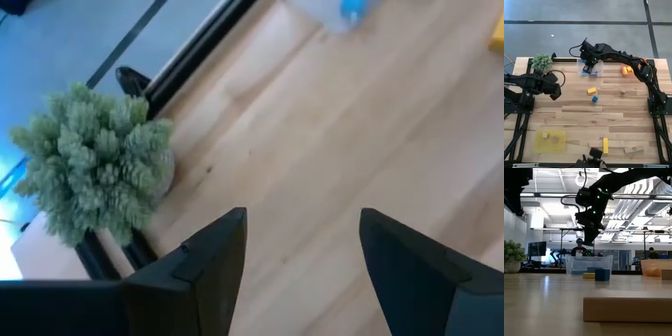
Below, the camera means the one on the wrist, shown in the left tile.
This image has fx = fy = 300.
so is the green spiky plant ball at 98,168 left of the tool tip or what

yes

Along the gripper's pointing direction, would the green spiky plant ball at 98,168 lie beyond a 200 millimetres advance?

no

